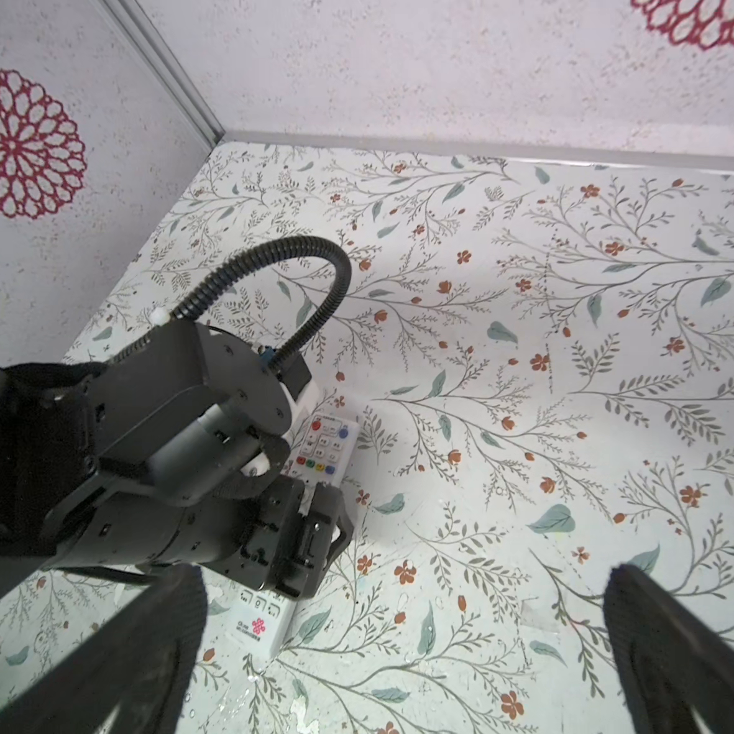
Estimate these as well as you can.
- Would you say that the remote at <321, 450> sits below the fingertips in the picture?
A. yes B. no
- B. no
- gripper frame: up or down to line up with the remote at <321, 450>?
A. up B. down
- B. down
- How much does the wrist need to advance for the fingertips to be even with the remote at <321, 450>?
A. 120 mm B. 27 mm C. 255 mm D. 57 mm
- C. 255 mm
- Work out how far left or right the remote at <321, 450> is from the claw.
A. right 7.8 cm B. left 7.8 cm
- B. left 7.8 cm
